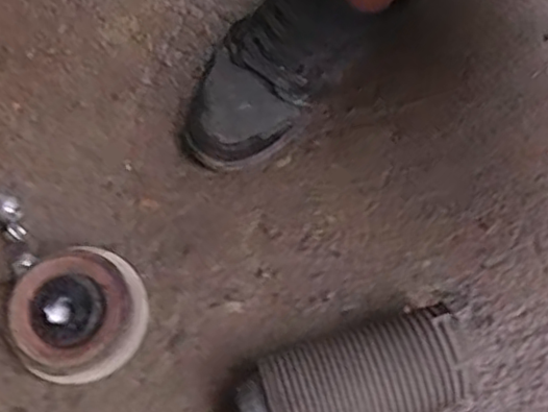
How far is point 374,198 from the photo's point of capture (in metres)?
0.572

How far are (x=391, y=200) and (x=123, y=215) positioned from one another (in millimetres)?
225

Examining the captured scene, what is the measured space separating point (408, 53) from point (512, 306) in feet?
0.800

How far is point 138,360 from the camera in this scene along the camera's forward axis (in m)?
0.535

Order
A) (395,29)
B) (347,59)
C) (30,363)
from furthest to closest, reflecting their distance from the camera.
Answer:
(395,29) > (347,59) > (30,363)

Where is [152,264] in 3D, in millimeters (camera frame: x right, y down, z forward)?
(-98, 47, 563)

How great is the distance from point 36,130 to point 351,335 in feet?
1.080

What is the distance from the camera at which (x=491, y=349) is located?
526 millimetres

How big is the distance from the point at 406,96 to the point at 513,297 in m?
0.199

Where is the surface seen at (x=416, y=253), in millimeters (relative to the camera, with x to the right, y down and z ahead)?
(117, 39, 553)

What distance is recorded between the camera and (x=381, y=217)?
0.566 metres

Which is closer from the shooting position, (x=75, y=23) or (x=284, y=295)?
(x=284, y=295)

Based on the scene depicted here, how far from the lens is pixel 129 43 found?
0.630 m

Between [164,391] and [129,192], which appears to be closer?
[164,391]

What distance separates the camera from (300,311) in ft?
1.784

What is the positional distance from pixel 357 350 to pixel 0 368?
0.898 ft

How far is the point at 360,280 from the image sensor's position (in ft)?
1.799

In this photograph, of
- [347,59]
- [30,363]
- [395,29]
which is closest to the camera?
[30,363]

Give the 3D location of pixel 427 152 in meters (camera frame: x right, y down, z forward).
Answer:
(0.135, -0.047, 0.584)

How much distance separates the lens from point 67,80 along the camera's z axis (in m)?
0.619

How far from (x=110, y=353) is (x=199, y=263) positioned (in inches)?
3.86

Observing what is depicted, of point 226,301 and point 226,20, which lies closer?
point 226,301

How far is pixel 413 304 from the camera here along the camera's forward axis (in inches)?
21.23
